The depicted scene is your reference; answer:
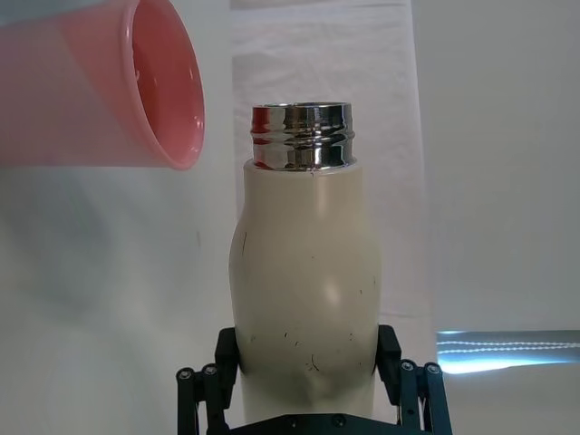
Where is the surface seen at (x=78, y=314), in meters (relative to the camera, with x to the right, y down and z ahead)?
(-0.118, 0.050, 0.195)

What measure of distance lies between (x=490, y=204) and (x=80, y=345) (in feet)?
2.729

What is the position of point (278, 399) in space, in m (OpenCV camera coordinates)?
(-0.006, 0.073, 0.147)

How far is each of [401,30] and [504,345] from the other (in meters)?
0.705

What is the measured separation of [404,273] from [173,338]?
405 mm

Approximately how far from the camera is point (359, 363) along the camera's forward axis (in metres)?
0.144

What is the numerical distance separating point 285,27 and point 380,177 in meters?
0.323

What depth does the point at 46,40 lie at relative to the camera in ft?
0.401

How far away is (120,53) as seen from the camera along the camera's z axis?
115 mm

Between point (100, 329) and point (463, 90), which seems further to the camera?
point (463, 90)

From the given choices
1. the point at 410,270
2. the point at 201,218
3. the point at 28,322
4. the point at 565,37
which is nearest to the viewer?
the point at 28,322

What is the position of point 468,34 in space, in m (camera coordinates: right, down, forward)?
(0.389, -0.418, 0.785)

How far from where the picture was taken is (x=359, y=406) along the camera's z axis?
0.500 feet

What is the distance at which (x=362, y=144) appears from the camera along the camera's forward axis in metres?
0.616

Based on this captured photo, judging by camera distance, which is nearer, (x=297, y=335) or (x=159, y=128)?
(x=297, y=335)

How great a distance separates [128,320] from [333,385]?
0.163 metres

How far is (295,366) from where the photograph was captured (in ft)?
0.457

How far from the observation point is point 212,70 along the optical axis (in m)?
0.476

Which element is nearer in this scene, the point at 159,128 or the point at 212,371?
the point at 212,371

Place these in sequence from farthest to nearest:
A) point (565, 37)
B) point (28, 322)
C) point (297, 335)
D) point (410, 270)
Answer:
1. point (565, 37)
2. point (410, 270)
3. point (28, 322)
4. point (297, 335)

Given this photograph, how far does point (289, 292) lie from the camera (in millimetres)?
128

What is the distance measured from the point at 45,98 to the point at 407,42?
0.642 metres

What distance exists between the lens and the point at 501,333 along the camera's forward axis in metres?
0.802
